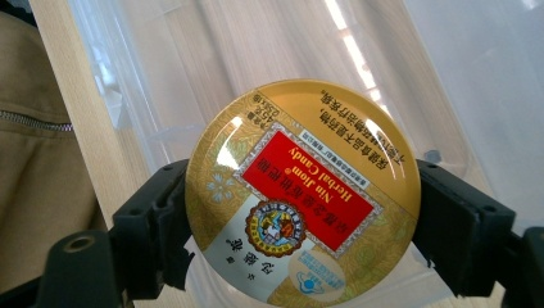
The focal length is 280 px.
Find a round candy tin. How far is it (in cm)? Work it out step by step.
Position in the image: (303, 196)
Edges: (186, 193), (420, 193)
Apparent size = 420 − 186 = 234 px
Physical size ≈ 6.3 cm
Depth = focal length × physical size ÷ apparent size = 280 × 6.3 ÷ 234 = 7.5 cm
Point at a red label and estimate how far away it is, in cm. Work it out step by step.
Position in the image: (284, 173)
Edges: (259, 152), (354, 229)
Apparent size = √((354 − 259)² + (229 − 152)²) = 122 px
Physical size ≈ 3.2 cm
Depth = focal length × physical size ÷ apparent size = 280 × 3.2 ÷ 122 = 7.3 cm
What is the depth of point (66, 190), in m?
0.226
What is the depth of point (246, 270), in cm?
7.8
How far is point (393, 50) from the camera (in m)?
0.212
